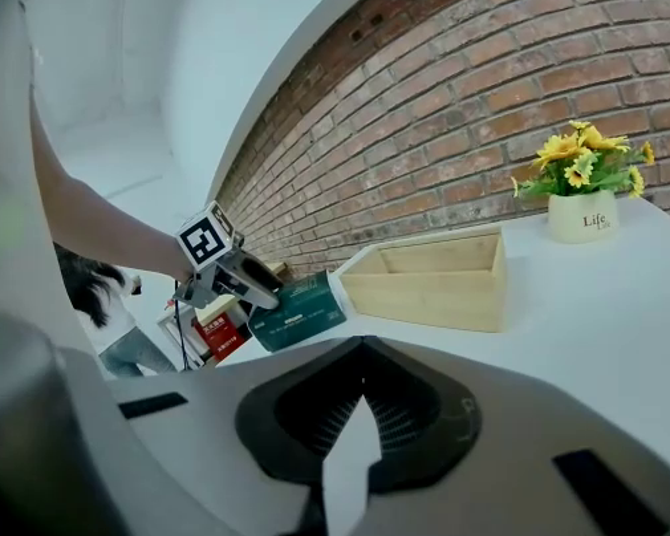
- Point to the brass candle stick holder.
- I don't see the brass candle stick holder anywhere in the frame.
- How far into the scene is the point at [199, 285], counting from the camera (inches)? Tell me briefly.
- Around 11 in.
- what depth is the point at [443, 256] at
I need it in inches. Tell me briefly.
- Maybe 11 in.
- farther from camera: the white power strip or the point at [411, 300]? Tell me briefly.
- This image doesn't seem to have a white power strip in it.
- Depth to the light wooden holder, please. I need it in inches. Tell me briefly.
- 8 in.
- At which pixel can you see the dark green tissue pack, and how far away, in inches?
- [295, 312], 13 in
